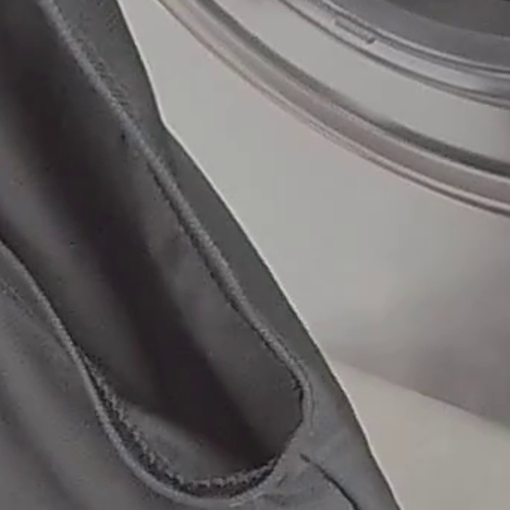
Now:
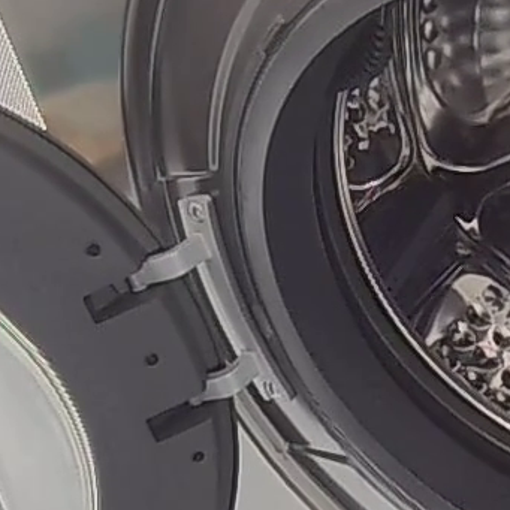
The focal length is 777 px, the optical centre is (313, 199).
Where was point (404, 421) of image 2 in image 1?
out of view
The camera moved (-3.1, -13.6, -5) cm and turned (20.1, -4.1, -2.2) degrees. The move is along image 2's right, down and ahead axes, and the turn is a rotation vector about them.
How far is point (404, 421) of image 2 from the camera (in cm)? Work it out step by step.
In image 1: out of view, so can't triangulate
Depth by eye ~ 43.4 cm
